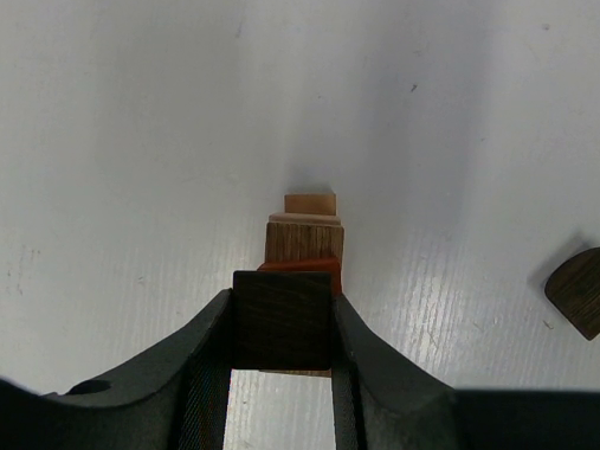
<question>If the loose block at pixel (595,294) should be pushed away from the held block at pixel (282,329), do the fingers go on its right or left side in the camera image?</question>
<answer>left</answer>
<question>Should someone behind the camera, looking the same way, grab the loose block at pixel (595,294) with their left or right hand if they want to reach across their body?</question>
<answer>left</answer>
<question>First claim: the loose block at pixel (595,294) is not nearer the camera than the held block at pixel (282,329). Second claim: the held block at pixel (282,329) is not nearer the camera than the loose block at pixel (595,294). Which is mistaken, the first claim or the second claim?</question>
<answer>the second claim</answer>
